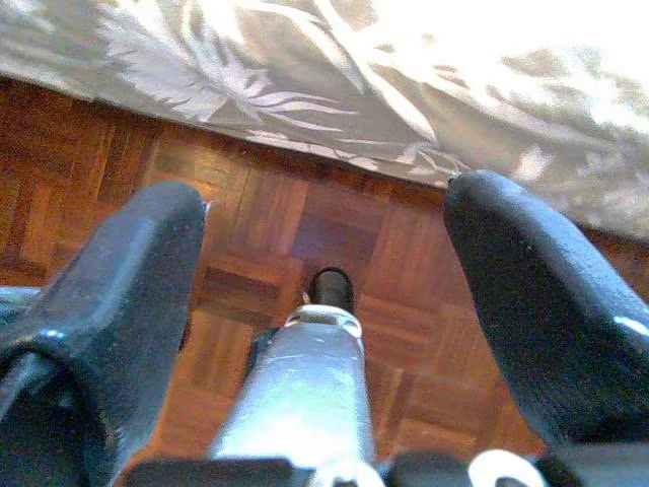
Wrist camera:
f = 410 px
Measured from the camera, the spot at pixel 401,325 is 0.69m away.
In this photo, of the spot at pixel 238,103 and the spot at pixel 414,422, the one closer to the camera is the spot at pixel 238,103.
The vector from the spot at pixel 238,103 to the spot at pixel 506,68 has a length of 0.26m.
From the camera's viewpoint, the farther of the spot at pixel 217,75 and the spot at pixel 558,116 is the spot at pixel 217,75.
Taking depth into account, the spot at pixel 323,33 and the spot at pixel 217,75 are 0.12m apart.
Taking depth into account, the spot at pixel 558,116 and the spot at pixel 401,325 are 0.46m apart.
